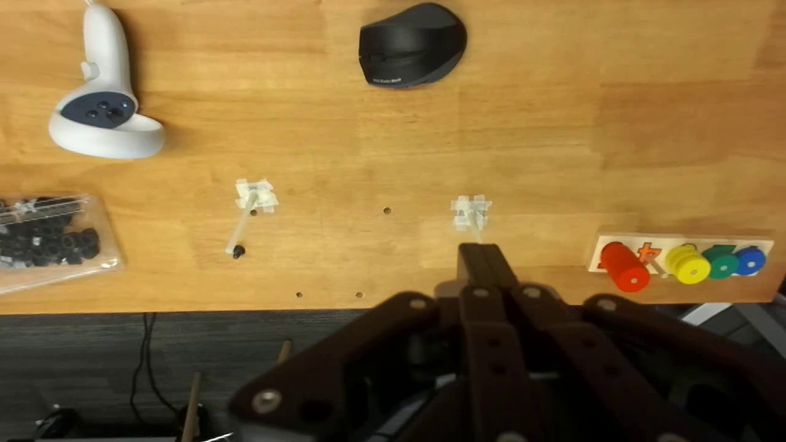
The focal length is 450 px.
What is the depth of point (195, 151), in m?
0.503
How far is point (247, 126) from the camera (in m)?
0.488
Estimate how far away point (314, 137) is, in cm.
49.4
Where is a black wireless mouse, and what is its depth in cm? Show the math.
Position in the image: (413, 43)
Edge pixels: (361, 68), (465, 27)
Span in the image = √((465 - 361)² + (68 - 27)²) = 112 px
True span ≈ 10.4 cm
Depth = focal length × true span / span in the image = 450 × 10.4 / 112 = 41.8 cm
